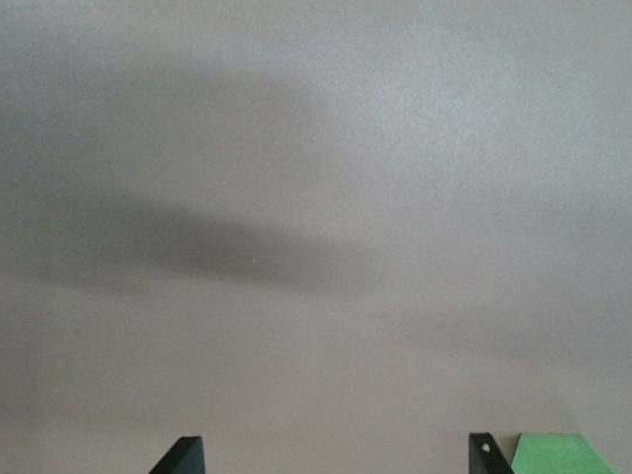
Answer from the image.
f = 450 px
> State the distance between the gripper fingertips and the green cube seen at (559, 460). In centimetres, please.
28.1 cm
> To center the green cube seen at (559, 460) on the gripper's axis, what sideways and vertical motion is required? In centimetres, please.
17.1 cm right / 11.6 cm down
